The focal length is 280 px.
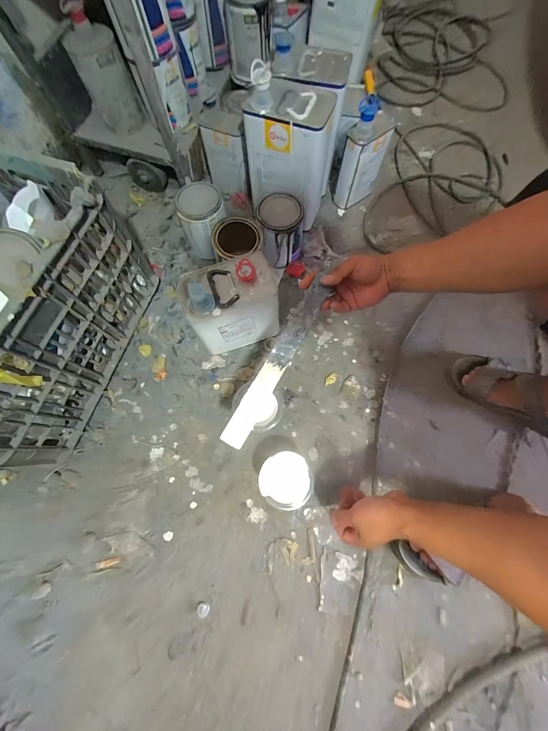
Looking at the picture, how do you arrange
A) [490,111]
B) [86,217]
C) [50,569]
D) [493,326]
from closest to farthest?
[86,217] → [50,569] → [493,326] → [490,111]

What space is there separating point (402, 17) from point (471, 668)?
72.74 inches

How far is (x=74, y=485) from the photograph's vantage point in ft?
1.857

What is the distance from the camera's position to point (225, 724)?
18.97 inches

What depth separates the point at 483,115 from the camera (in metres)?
0.907

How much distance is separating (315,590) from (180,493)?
1.016 ft

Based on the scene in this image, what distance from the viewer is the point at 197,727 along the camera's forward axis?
0.482 metres

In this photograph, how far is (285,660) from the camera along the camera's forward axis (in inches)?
19.47

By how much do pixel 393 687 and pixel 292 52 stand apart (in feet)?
3.807

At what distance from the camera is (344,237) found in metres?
0.760

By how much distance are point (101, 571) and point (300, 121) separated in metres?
0.911

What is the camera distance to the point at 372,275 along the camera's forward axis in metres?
0.442

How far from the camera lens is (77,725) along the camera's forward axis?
1.578ft

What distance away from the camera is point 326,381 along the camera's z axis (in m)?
0.618

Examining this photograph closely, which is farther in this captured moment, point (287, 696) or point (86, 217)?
point (287, 696)

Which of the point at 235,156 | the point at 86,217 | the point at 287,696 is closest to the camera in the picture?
the point at 86,217

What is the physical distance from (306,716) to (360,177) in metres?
1.098

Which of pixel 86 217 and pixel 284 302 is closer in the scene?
pixel 86 217

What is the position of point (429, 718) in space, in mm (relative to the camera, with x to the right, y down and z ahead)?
(257, 582, 466)

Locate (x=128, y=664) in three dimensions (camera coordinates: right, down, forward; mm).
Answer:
(-254, 521, 493)

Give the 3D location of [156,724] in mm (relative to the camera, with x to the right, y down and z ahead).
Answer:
(-201, 615, 485)

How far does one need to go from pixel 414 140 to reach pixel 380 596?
1.181 metres

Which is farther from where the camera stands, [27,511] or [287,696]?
[27,511]
